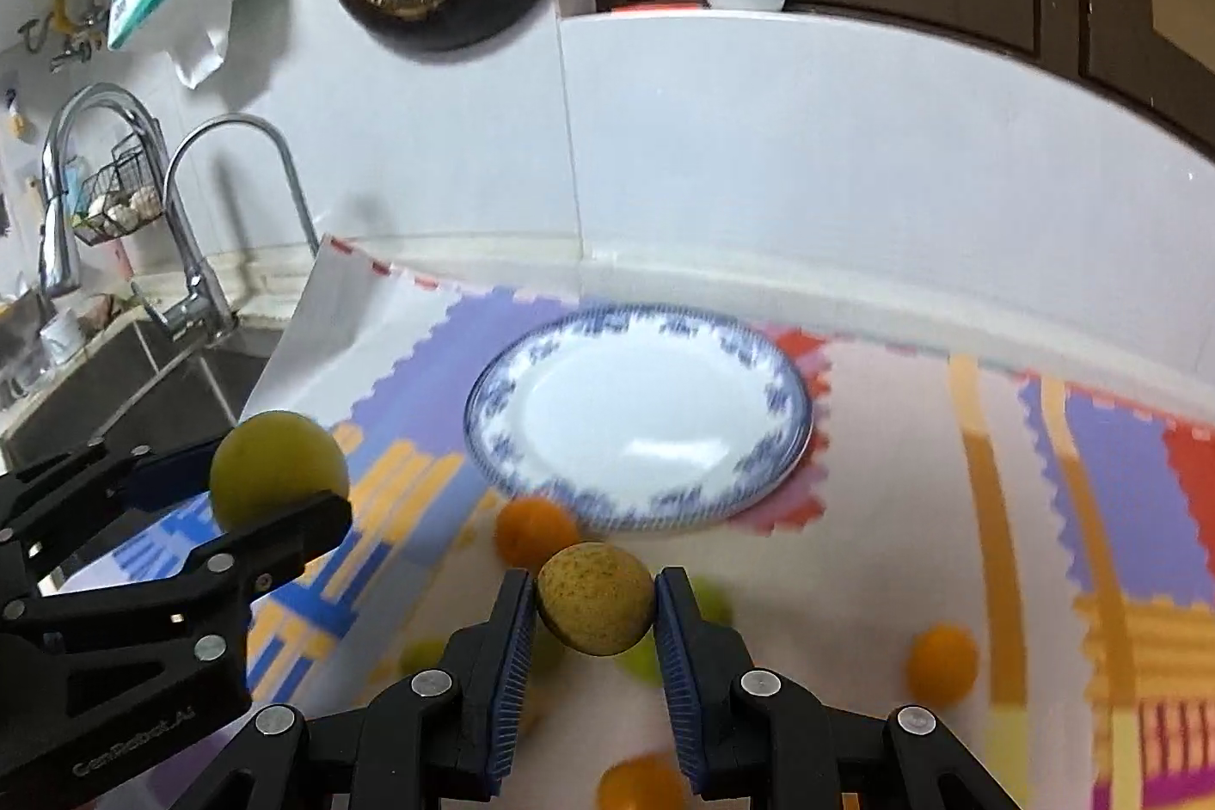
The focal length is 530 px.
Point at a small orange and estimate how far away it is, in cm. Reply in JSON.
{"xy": [941, 661], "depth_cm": 16.8}
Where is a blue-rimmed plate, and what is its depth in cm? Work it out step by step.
Location: (651, 417)
Endpoints: (464, 417), (810, 417)
Apparent span = 810 - 464 = 346 px
True span: about 21.3 cm
Distance from the camera = focal length * true span / apparent span = 530 * 21.3 / 346 = 32.6 cm
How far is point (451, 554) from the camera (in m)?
0.266
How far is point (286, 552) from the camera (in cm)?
11.5
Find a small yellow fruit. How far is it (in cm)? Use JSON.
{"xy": [273, 459], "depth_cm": 12.6}
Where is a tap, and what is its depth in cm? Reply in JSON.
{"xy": [206, 308], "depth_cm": 52.7}
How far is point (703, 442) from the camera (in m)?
0.308
